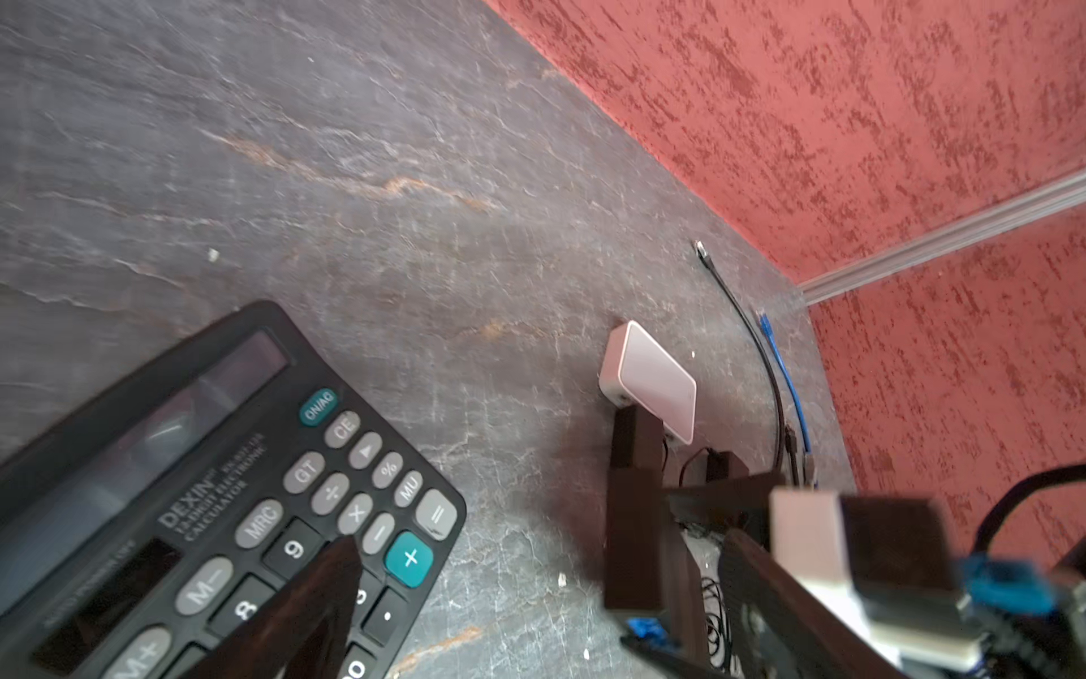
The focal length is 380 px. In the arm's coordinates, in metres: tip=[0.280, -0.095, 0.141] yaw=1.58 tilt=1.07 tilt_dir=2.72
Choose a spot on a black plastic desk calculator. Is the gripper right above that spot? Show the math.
Black plastic desk calculator: at (194, 447)
Going straight down, the gripper lands at: (384, 549)
Error right in the picture ~ -0.077 m
Error up in the picture ~ 0.032 m
Picture right, in the arm's axes = (cos(yaw), sin(yaw)) = (cos(1.58), sin(1.58)) = (-0.009, 1.000)
Picture up, in the arm's axes = (-sin(yaw), cos(yaw)) = (-1.000, -0.009)
Move = error right * picture right + error up * picture up = -0.077 * (-0.009, 1.000) + 0.032 * (-1.000, -0.009) = (-0.031, -0.077) m
Target = tip + move = (0.280, -0.095) + (-0.031, -0.077) = (0.249, -0.172) m
Distance to move = sqrt((-0.031)**2 + (-0.077)**2) = 0.083 m
Lined up (within 0.02 m)? 0.083 >= 0.02, so no
